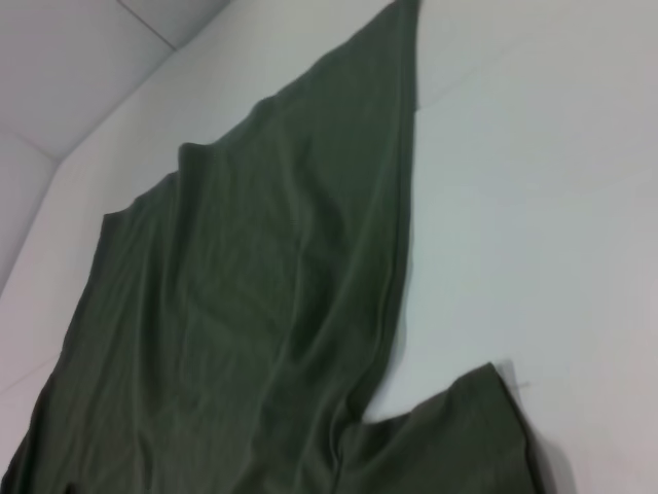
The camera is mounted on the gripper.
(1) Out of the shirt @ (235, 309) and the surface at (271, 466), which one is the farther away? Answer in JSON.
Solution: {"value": "shirt @ (235, 309)"}
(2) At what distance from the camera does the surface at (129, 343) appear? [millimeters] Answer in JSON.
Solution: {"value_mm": 613}
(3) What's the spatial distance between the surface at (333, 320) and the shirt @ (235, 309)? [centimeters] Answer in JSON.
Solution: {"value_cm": 12.8}
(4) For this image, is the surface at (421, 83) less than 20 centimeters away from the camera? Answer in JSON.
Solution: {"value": false}
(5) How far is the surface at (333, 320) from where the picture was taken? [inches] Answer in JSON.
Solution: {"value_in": 15.7}
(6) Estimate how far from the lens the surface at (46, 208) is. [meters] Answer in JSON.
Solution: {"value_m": 1.185}
